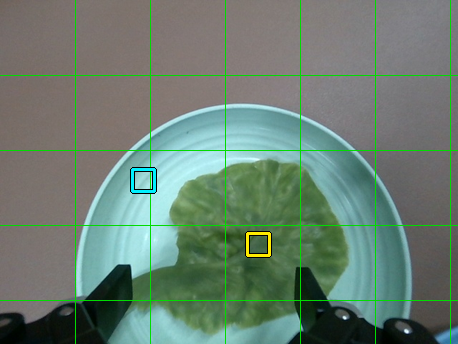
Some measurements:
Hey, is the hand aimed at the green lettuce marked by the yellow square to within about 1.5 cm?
no
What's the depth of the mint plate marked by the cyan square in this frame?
approximately 19 cm
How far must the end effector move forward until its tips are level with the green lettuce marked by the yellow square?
approximately 2 cm
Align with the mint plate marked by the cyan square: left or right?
left
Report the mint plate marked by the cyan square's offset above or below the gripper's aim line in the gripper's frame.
up 6 cm
